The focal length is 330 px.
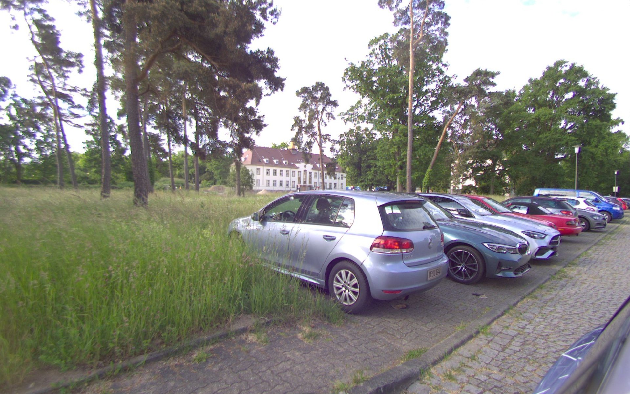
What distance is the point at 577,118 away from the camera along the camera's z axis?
57.3 meters

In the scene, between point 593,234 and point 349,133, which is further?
point 349,133

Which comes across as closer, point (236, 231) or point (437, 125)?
point (236, 231)

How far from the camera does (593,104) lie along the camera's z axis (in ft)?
196

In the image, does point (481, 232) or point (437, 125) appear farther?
point (437, 125)

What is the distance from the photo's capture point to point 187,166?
3616 centimetres

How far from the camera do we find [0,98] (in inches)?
2861

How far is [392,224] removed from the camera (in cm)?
391

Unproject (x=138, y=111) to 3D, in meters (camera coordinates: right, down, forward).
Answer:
(-6.03, -2.76, 11.39)

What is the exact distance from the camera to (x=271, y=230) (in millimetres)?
4199

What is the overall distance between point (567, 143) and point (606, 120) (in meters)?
12.1

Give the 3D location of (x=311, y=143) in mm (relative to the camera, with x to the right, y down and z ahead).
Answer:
(244, -9464, 64273)

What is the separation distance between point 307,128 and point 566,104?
47372mm

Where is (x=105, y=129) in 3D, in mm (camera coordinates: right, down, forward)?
(-12487, -3750, 19844)

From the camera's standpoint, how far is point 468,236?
18.0 feet

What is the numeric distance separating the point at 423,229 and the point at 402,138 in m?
48.2

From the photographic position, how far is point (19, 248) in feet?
10.0

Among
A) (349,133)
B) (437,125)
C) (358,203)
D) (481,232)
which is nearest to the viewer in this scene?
(358,203)

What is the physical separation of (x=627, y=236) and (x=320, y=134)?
5217 cm

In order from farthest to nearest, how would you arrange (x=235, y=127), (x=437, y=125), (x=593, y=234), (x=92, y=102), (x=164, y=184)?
(x=164, y=184) > (x=437, y=125) > (x=593, y=234) > (x=235, y=127) > (x=92, y=102)

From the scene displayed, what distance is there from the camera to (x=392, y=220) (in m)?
4.31

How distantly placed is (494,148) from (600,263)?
175 feet

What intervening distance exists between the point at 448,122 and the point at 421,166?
24.6 ft
